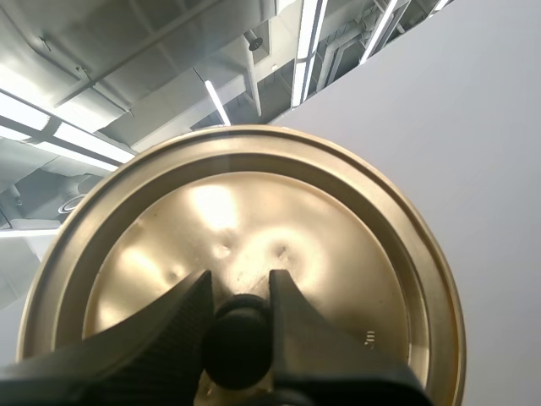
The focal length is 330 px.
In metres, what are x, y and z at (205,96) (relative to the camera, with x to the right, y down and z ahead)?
(-0.067, -0.099, 0.309)

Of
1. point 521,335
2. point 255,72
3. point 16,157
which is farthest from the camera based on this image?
point 255,72

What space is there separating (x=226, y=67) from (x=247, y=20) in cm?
4.4

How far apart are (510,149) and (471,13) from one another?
91 mm

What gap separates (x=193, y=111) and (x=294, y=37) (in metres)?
0.120

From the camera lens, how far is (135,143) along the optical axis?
312mm

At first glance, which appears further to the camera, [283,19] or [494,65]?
[283,19]

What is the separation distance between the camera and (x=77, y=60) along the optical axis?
0.235 metres

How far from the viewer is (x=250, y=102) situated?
348 millimetres

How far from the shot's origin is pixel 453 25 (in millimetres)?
207

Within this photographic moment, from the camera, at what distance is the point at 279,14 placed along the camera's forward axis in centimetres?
28.6

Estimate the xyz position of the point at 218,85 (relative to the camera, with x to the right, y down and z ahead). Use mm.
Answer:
(-54, -109, 308)

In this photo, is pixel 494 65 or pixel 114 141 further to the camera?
pixel 114 141

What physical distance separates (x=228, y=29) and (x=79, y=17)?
109 mm

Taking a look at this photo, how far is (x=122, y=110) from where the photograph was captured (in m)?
0.278

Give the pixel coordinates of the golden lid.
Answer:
(355, 255)

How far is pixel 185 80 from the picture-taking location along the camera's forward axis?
28.8 centimetres

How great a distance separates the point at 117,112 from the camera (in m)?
0.277
